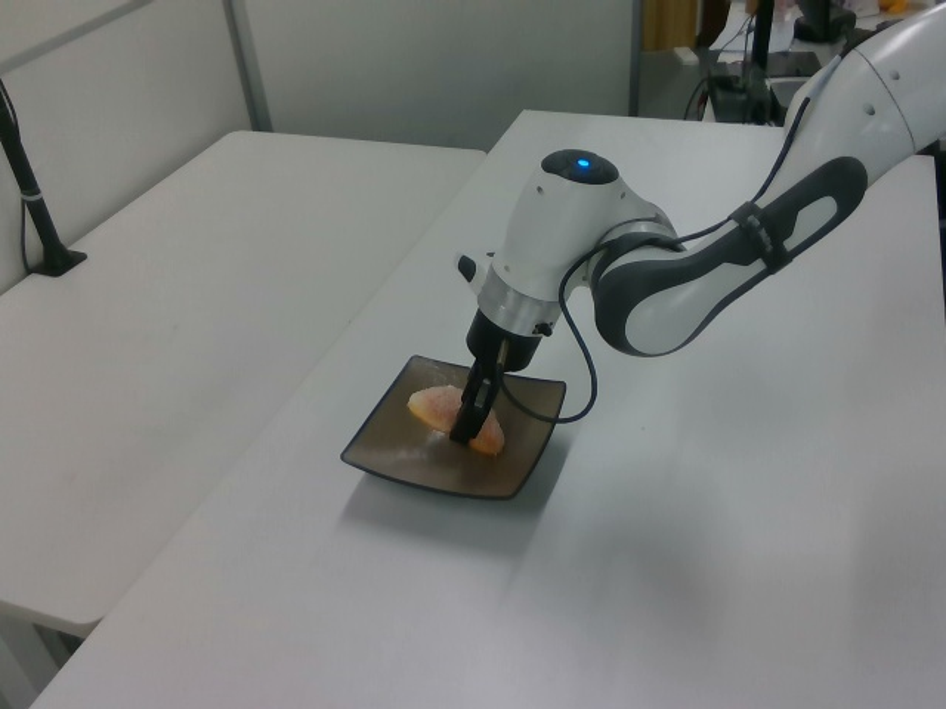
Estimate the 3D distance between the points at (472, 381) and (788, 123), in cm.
40.5
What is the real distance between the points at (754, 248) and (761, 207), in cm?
3.6
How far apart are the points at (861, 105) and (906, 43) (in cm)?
6.6
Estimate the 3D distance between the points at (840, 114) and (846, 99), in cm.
1.4
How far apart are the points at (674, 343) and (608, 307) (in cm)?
6.8
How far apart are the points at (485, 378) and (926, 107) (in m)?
0.476
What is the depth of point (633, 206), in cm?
85.0
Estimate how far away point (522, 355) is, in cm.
93.1
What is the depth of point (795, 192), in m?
0.761
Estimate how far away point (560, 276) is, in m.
0.867
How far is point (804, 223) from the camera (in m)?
0.772
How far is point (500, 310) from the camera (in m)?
0.893
